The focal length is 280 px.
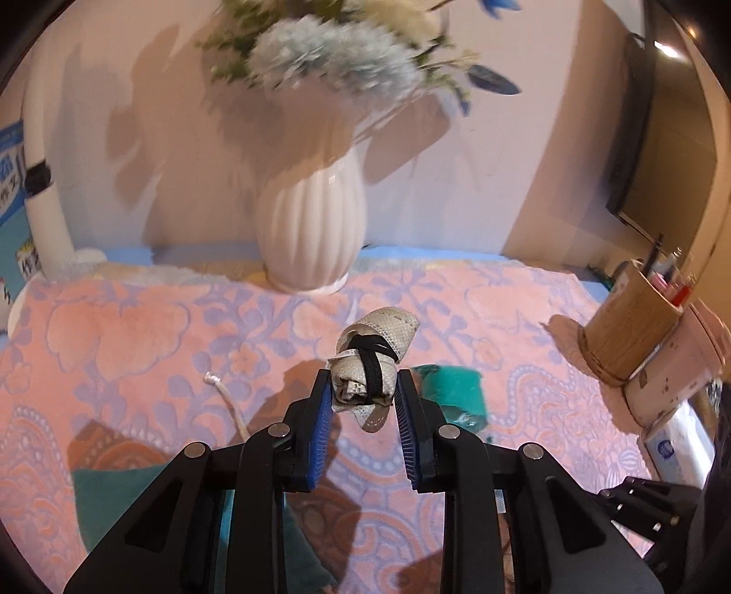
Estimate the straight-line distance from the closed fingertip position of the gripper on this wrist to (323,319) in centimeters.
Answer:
9.0

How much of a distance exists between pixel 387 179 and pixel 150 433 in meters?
0.311

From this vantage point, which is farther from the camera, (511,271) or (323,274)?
(511,271)

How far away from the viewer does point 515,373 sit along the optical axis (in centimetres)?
20.7

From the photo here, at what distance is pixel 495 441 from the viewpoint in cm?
15.7

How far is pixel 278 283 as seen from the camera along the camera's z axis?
22.6 centimetres

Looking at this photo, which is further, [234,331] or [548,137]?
[548,137]

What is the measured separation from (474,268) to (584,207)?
1.021ft

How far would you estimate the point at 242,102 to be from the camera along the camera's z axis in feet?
0.634

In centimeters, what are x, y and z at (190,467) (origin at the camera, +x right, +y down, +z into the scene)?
(-4.7, 4.4, 5.6)

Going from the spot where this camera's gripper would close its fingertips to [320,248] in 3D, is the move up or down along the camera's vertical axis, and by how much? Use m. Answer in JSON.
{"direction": "up", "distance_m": 0.075}

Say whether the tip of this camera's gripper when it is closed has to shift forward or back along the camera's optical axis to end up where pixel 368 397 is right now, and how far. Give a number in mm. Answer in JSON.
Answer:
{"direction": "back", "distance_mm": 25}

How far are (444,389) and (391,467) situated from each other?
0.054m

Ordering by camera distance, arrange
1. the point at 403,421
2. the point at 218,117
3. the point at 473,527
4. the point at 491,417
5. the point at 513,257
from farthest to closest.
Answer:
the point at 513,257
the point at 218,117
the point at 491,417
the point at 403,421
the point at 473,527

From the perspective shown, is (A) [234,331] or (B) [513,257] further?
(B) [513,257]

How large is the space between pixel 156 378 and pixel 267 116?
0.784ft

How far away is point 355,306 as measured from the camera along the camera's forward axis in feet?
0.749

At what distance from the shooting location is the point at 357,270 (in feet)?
0.910

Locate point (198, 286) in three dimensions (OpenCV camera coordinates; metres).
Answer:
(-0.142, -0.016, 0.213)

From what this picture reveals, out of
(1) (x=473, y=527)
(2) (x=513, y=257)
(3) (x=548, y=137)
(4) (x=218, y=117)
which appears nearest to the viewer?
(1) (x=473, y=527)

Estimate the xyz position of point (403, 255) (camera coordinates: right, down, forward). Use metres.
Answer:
(0.049, -0.060, 0.330)

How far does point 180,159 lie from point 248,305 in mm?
175

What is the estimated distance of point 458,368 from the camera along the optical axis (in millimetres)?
168

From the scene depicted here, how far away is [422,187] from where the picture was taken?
0.995 feet

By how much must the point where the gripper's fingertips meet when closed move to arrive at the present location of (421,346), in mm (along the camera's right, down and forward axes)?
(45, -3, 81)

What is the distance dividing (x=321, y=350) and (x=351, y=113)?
16.0cm

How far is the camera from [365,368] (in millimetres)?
108
